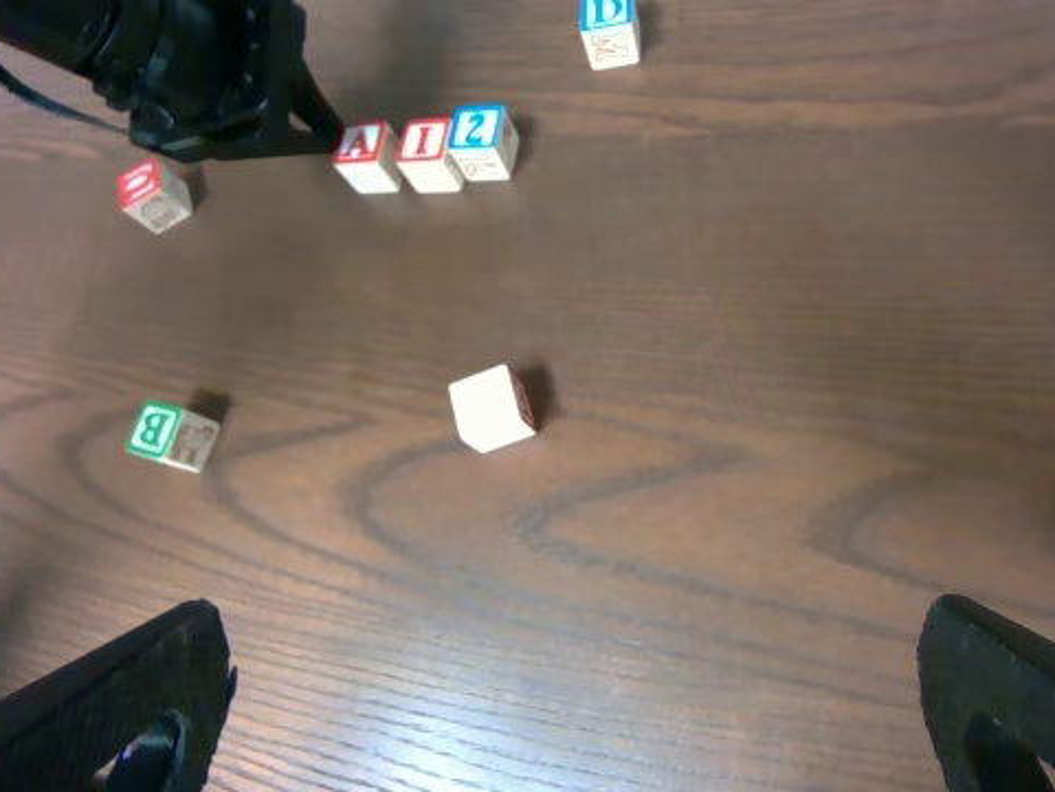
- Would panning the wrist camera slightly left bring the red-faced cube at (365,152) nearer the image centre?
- Yes.
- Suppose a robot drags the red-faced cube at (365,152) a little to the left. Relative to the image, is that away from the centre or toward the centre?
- Away from the centre.
